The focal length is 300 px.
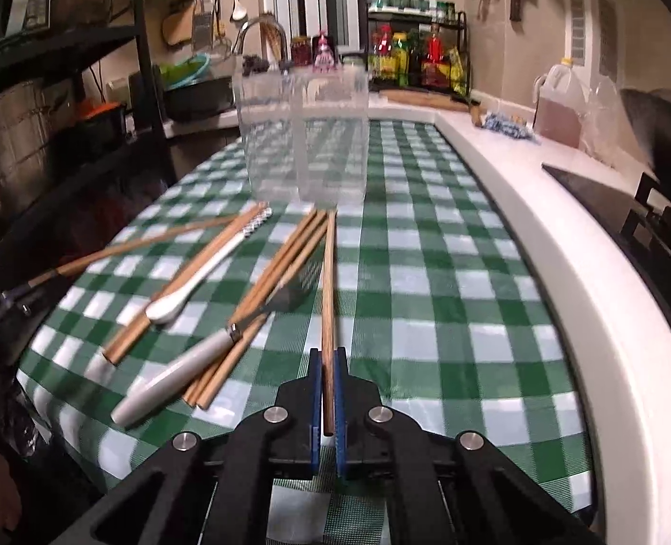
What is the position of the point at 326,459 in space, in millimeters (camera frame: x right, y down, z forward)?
(-4, 96, 129)

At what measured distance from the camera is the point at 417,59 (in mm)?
898

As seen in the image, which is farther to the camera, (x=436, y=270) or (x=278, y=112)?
(x=278, y=112)

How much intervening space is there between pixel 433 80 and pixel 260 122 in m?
0.95

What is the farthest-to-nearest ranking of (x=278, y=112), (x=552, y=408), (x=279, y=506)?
(x=278, y=112)
(x=552, y=408)
(x=279, y=506)

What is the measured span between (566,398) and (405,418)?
6.18 inches

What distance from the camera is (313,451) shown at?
6.8 centimetres

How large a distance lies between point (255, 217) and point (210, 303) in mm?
130

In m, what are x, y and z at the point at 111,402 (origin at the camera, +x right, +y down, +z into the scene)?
(-0.155, 0.088, 0.144)

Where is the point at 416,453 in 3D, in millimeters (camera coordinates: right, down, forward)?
(21, 45, 62)

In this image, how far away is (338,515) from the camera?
0.10 meters

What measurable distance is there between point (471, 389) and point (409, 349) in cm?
4.9

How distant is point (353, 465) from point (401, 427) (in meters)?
0.02

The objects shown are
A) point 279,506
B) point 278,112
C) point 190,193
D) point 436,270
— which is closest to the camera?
point 279,506

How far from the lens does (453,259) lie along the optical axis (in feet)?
0.83

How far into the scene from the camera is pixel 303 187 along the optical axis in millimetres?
333

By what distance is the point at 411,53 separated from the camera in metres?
0.89

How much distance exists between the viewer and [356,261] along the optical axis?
0.834 ft

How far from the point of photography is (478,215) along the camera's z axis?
0.32m

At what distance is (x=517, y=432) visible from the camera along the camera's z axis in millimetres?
129

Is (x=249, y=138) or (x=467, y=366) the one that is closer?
(x=467, y=366)

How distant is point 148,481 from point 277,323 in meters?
0.16

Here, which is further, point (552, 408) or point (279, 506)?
point (552, 408)
